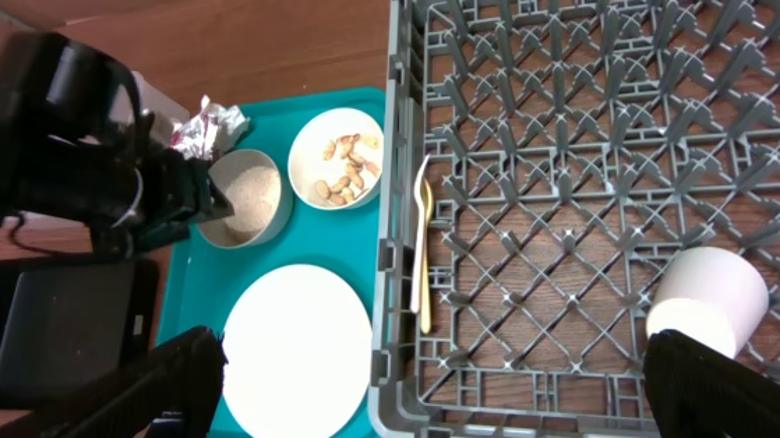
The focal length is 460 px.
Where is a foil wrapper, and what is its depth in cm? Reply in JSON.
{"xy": [205, 137], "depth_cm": 55.7}
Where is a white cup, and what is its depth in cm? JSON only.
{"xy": [710, 299], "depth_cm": 30.9}
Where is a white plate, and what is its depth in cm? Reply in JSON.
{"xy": [299, 327], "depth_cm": 50.5}
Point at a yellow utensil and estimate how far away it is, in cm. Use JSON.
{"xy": [426, 186], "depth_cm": 46.9}
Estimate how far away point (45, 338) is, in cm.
60.9
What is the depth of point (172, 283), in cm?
56.5
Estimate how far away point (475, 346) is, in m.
0.442
